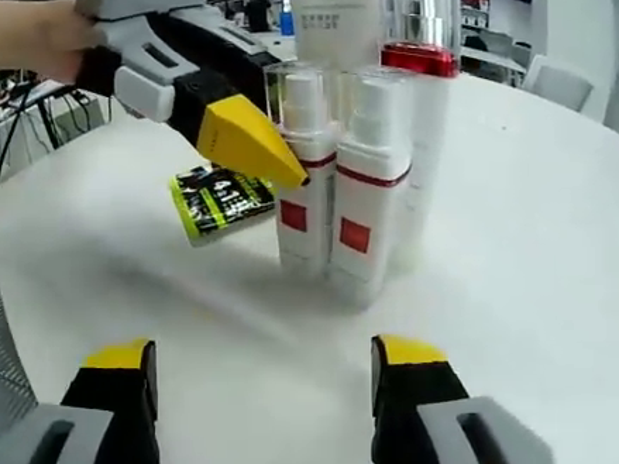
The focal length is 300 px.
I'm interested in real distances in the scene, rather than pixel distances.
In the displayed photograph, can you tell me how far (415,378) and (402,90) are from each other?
3.72 inches

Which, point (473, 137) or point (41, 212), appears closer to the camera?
point (41, 212)

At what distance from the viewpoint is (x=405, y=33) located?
113 millimetres

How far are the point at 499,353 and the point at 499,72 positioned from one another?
3286mm

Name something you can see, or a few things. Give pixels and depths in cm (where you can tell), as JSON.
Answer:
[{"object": "red collar", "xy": [419, 59], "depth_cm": 11.1}, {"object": "round white table", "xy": [549, 296]}, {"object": "white tube", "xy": [334, 0], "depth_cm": 12.5}]

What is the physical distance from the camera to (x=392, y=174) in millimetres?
111

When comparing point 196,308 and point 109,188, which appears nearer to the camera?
point 196,308

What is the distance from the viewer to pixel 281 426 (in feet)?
0.38

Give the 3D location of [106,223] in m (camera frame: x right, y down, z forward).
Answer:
(-0.187, -0.005, 0.231)

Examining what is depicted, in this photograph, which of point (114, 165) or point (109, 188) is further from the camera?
point (114, 165)

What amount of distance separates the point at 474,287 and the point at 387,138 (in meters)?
0.13

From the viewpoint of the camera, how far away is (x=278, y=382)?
0.435 ft

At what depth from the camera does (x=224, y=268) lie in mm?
192

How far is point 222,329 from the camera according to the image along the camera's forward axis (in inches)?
6.13

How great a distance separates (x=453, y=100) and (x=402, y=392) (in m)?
0.61

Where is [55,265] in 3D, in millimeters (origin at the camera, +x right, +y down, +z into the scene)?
(-212, 34, 184)

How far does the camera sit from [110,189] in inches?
10.98

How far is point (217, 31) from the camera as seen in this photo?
0.14m
